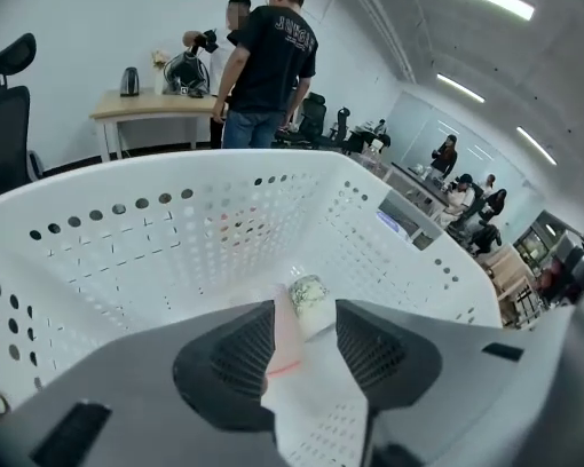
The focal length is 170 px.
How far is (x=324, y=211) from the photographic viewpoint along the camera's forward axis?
25.9cm

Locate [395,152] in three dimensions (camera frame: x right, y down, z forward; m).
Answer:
(3.098, -2.389, 4.305)

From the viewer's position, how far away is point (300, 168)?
181 mm

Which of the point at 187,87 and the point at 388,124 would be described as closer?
the point at 187,87

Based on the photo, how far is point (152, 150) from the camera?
1673 millimetres

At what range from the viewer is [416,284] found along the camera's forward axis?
7.59 inches

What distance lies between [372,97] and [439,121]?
2047 mm

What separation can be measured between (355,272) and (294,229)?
0.116 meters

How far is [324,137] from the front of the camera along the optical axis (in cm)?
273.8

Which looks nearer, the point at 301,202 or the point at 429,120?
the point at 301,202

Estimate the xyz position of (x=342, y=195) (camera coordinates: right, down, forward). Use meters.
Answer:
(0.071, -0.053, 0.231)

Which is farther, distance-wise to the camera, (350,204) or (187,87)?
(187,87)

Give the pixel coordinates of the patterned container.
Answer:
(310, 293)

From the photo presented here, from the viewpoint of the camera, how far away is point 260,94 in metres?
0.746

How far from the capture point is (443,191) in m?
1.849

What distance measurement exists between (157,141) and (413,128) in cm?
582.4

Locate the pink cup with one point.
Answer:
(284, 323)

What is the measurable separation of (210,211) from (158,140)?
2410 millimetres

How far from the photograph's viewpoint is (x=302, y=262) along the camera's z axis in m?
0.330
